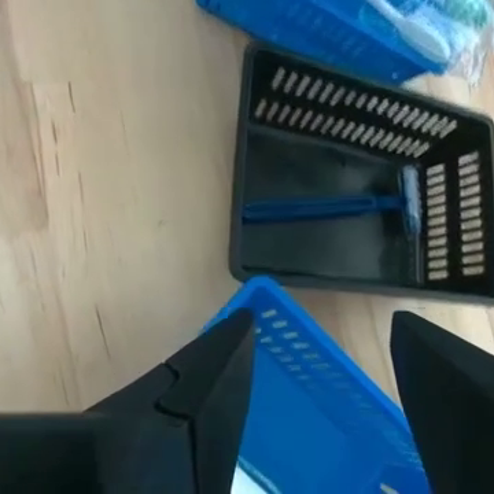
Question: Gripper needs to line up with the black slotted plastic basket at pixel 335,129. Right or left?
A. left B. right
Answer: B

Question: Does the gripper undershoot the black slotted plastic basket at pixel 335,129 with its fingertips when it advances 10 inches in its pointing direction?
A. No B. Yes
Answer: A

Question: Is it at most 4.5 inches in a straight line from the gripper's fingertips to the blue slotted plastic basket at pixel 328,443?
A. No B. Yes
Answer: A

